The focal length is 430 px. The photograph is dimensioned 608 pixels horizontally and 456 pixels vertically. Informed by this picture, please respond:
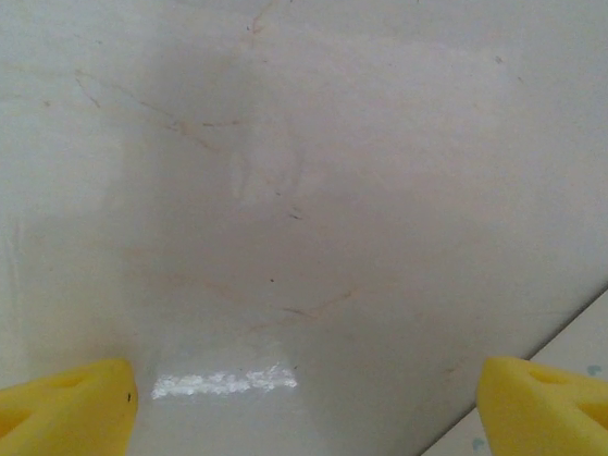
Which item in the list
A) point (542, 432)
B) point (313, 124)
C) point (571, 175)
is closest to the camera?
point (542, 432)

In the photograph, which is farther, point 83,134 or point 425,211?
point 425,211

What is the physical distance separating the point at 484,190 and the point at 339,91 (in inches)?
1.84

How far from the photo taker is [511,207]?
4.47 inches

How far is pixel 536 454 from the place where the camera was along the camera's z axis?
0.242ft

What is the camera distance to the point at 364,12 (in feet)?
0.30

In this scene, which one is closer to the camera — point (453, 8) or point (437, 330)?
point (453, 8)

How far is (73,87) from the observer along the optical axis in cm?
8.0

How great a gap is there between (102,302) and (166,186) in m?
0.03

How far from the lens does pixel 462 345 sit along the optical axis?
0.400 ft

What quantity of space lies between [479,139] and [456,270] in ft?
0.11

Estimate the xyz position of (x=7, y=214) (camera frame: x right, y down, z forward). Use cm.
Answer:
(-5.8, -0.3, 8.2)

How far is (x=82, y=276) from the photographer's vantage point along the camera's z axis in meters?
0.09

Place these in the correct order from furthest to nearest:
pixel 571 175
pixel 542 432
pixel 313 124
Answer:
pixel 571 175 > pixel 313 124 > pixel 542 432

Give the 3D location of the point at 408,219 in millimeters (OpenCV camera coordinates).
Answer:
(26, -2, 106)

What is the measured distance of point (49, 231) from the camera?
85mm

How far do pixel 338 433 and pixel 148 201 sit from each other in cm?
8.1

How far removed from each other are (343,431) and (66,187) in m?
0.09

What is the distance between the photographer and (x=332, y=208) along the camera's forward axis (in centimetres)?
10.0

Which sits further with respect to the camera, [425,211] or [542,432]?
[425,211]

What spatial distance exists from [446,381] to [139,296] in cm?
8.8

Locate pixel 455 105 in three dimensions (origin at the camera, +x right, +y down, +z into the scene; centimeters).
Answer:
(3.6, -2.9, 10.1)

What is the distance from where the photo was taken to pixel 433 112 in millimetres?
100
